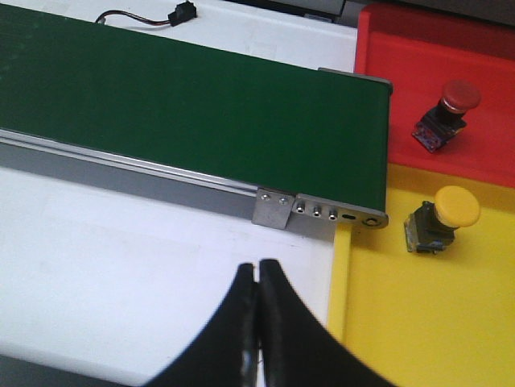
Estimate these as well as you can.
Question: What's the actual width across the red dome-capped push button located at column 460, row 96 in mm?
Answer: 36 mm, roughly.

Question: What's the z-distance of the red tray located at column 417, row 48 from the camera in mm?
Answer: About 541 mm from the camera.

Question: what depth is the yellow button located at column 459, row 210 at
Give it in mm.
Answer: Close to 332 mm.

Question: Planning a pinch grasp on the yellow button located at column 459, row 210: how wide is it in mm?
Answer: My estimate is 36 mm.

